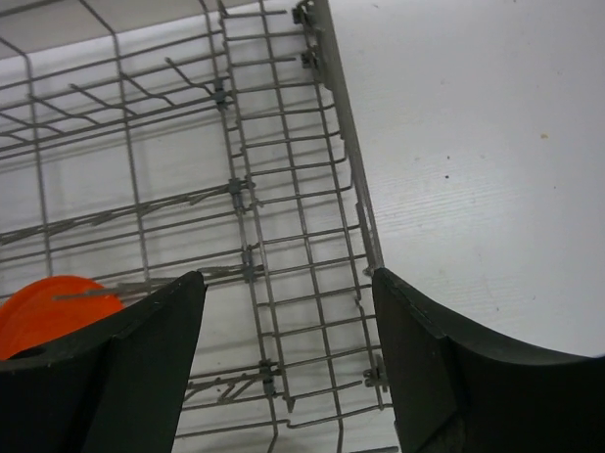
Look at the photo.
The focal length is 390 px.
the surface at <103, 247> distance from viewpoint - 0.43 m
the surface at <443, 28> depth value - 0.42 m
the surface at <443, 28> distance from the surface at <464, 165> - 0.15 m
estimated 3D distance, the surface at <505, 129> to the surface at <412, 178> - 0.11 m
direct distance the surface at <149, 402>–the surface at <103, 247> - 0.39 m
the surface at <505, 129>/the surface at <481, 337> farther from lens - The surface at <505, 129>
